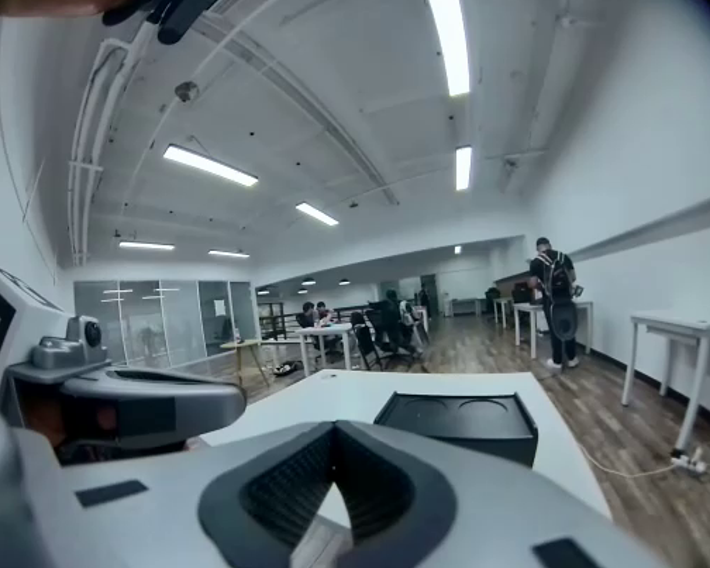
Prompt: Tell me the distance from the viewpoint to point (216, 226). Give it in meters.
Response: 4.723 meters

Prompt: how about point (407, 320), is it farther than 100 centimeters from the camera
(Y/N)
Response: Y

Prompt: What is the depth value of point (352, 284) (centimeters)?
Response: 535.2 centimeters

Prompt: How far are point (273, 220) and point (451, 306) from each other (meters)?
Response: 4.995 meters

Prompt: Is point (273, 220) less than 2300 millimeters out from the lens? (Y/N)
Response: N

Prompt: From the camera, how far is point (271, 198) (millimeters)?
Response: 4096 millimeters

